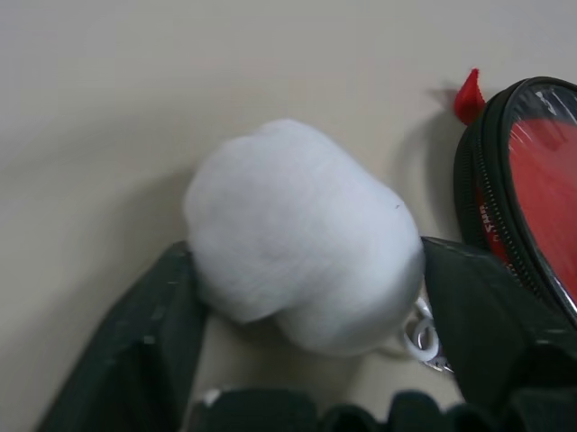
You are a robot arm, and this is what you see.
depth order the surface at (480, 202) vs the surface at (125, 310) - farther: The surface at (480, 202)
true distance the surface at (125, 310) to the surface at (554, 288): 12.7 cm
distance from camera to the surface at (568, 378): 6.0 cm
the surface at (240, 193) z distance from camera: 7.9 cm
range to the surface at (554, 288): 11.4 cm
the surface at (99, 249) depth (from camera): 9.6 cm
